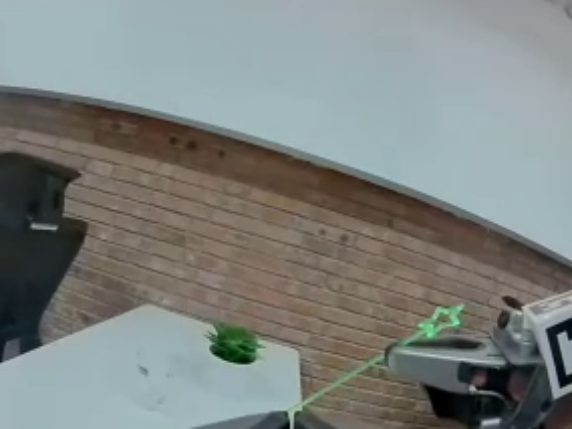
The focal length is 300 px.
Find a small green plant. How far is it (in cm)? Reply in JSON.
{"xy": [234, 345], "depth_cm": 64.5}
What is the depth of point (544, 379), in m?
0.20
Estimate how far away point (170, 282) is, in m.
1.11
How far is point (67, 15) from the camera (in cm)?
89.4
